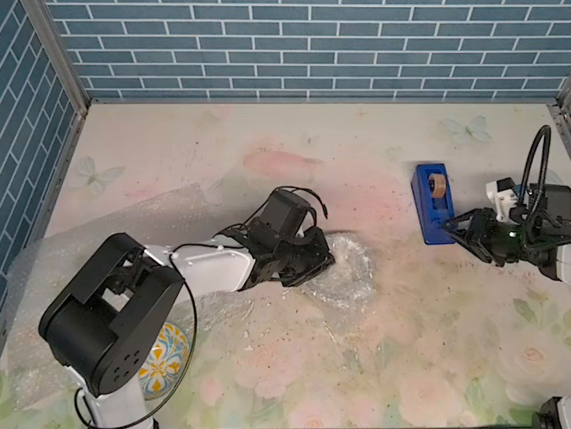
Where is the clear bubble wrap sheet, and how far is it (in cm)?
(30, 386), 82.4 cm
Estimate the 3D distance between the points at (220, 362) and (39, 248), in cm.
42.6
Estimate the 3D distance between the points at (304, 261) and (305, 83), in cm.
53.9
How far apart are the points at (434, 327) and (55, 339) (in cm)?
63.1
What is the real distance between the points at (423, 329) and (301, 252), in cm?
26.8
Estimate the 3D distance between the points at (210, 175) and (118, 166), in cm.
20.2
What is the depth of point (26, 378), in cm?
82.8
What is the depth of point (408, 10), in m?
1.082
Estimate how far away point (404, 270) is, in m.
0.967
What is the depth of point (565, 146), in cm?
117.0
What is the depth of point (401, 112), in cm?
123.2
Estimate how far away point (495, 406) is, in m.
0.809
